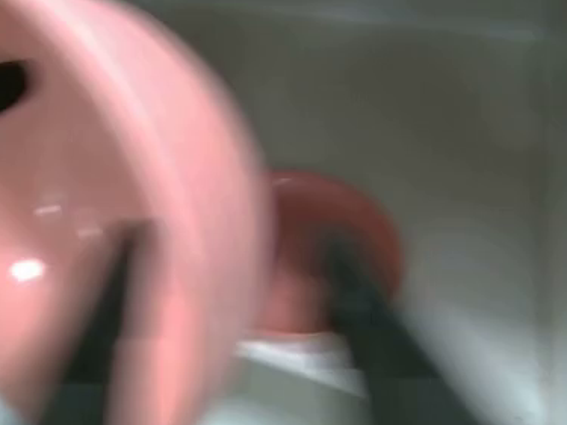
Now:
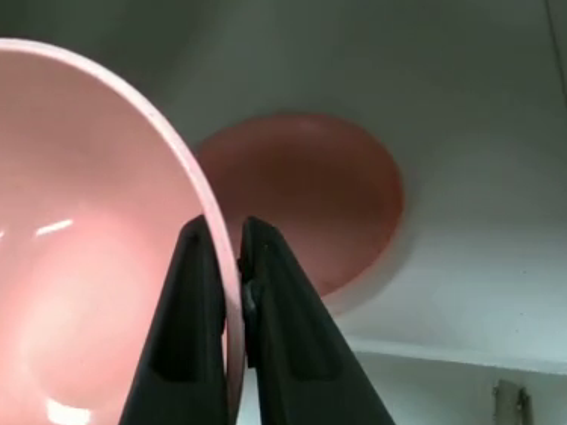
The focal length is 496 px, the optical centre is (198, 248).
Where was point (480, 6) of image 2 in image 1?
[486, 127]
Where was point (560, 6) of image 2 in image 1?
[548, 145]
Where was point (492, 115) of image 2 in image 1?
[480, 218]
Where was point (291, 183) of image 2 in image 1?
[305, 232]
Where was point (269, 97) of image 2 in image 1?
[298, 154]
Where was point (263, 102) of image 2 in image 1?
[292, 157]
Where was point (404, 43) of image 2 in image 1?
[419, 139]
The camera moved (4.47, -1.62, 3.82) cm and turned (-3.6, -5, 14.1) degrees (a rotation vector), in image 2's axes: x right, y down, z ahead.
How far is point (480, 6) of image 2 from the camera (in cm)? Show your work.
Same point in image 1: (486, 127)
Lens distortion: small
Corrected for the turn = (486, 127) rotated by (3.6, 5, -14.1) degrees = (508, 8)
Disparity in x = 508 - 480 = 28 px
Pixels from centre = 508 - 198 = 310 px
Depth = (focal length × move right - pixels from centre × move ahead) / disparity = (496 × 4.47 - 310 × 3.82) / 28 = (2217.12 - 1184.2) / 28 = 1032.92 / 28 = 36.9 cm
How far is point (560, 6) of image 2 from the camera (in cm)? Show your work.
Same point in image 1: (548, 145)
Lens distortion: small
Corrected for the turn = (548, 145) rotated by (3.6, 5, -14.1) degrees = (581, 8)
Disparity in x = 581 - 560 = 21 px
Pixels from centre = 581 - 198 = 383 px
Depth = (focal length × move right - pixels from centre × move ahead) / disparity = (496 × 4.47 - 383 × 3.82) / 21 = (2217.12 - 1463.06) / 21 = 754.06 / 21 = 35.9 cm
